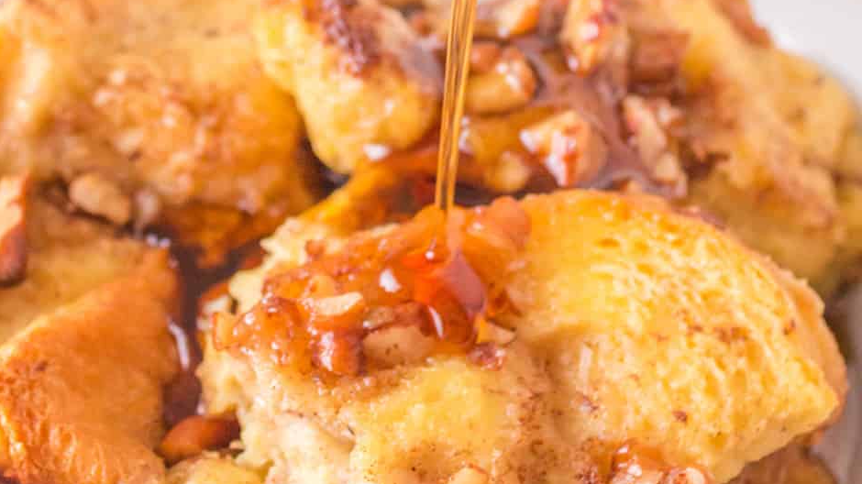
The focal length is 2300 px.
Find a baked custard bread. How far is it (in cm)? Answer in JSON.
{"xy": [526, 395], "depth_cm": 26.0}
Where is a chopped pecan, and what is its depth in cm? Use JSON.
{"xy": [2, 234], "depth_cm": 28.1}
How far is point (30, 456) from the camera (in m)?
0.259
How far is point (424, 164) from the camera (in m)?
0.289
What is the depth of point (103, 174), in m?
0.294
